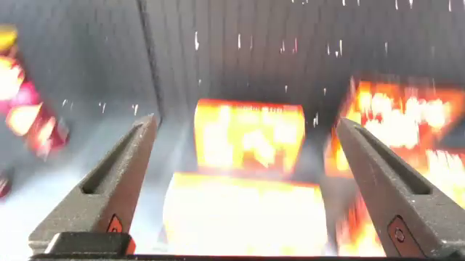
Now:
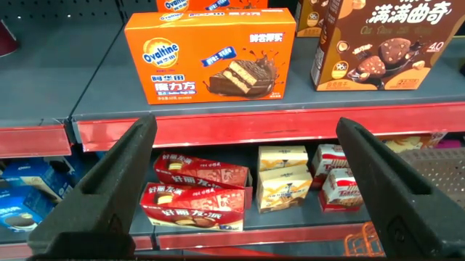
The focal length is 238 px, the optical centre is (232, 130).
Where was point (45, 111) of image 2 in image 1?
hidden
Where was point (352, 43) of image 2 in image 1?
hidden
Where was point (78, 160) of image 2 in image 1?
hidden
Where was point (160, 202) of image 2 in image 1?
out of view
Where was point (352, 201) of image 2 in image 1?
out of view
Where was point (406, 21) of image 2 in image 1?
hidden
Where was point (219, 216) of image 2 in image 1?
out of view
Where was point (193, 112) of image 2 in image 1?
out of view
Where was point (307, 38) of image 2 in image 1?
[338, 180]
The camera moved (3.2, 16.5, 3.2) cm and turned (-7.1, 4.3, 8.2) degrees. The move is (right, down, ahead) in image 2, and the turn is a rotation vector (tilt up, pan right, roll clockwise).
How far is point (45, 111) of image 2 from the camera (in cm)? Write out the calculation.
In image 1: hidden, so can't triangulate
Depth by eye ≈ 30.6 cm
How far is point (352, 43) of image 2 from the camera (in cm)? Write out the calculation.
In image 1: hidden, so can't triangulate
Depth by eye ≈ 26.9 cm
